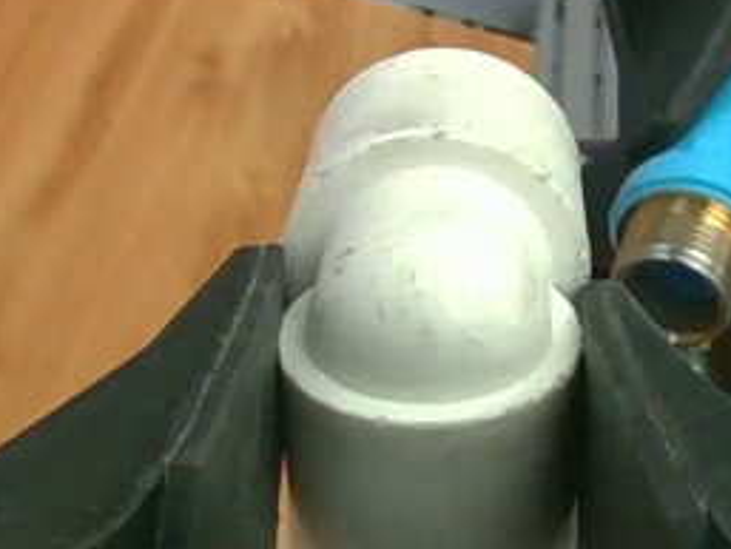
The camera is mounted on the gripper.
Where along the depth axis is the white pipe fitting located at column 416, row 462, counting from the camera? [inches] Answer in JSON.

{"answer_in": 4.9}

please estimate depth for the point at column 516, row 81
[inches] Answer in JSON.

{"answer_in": 6.0}

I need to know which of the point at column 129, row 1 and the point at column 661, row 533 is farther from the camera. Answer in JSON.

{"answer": "point at column 129, row 1"}

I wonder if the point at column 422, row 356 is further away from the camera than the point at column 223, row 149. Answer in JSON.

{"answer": false}

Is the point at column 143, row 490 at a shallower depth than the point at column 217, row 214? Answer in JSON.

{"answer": true}

